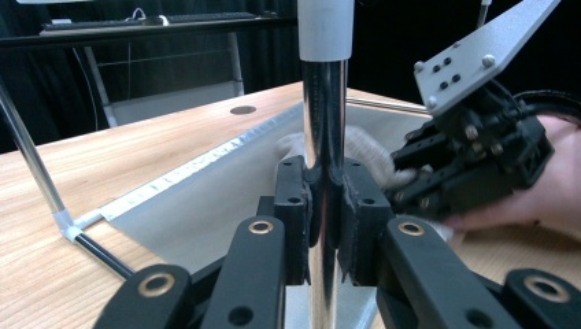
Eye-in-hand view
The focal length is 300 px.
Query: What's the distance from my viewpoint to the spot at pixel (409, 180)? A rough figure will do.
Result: It's about 23 cm away.
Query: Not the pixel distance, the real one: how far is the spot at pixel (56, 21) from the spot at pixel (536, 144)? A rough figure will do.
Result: Around 169 cm.
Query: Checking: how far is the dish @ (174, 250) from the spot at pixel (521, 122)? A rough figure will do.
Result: The camera can't see the dish from here.
